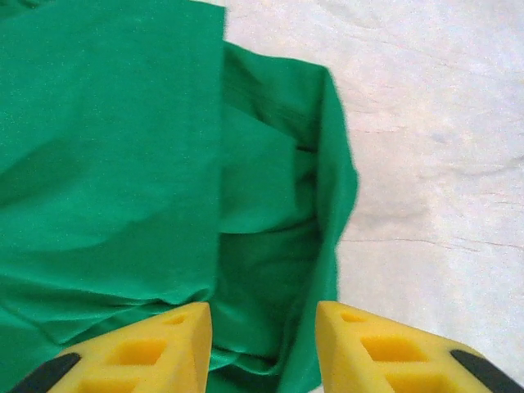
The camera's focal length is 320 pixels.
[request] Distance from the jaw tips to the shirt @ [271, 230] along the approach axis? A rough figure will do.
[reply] around 0.09 m
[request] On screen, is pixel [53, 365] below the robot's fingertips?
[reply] yes
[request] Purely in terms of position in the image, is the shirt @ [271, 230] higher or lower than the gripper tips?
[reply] higher
